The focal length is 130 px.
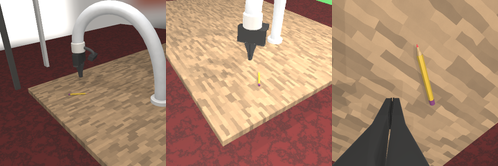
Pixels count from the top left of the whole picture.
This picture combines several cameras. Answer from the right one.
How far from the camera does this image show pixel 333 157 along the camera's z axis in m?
0.26

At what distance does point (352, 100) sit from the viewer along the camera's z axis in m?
0.20

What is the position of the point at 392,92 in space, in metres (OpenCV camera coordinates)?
(-0.038, 0.016, 0.206)

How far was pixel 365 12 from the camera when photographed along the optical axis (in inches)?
6.05

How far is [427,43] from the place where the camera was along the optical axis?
180mm

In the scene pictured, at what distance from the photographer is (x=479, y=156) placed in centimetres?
148.1

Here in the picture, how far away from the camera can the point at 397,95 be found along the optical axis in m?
0.21

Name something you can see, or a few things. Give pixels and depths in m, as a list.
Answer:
- pencil (425, 76): 0.191 m

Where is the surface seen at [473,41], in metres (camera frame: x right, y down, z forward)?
(0.080, -0.058, 0.187)

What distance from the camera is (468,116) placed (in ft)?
0.80

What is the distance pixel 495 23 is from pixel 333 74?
0.24 m

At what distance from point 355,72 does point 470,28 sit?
0.18 m

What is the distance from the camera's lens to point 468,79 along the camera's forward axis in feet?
0.69
